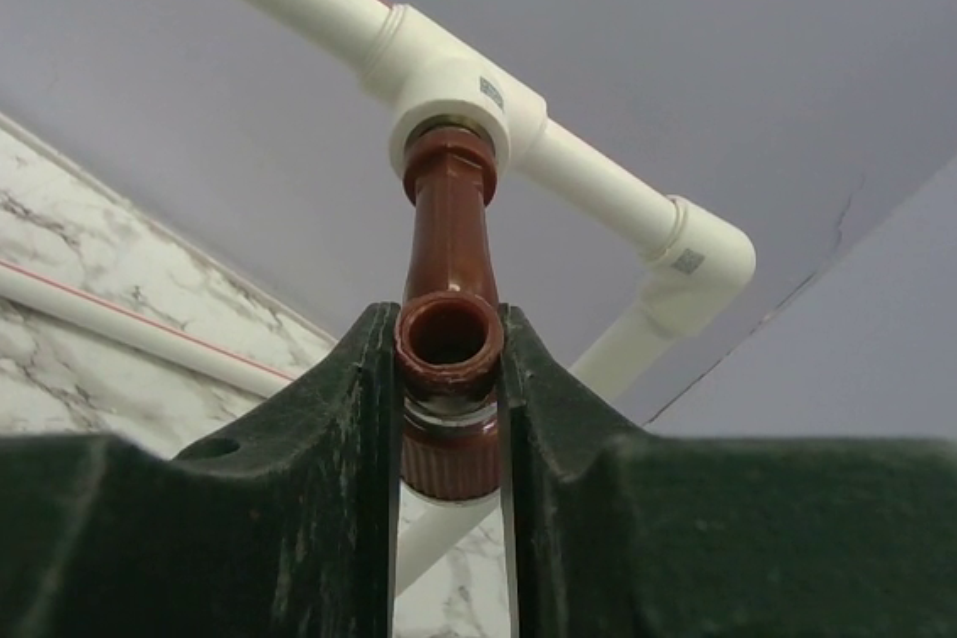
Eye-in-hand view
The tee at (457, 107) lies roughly 3.0 inches from the fingertips.
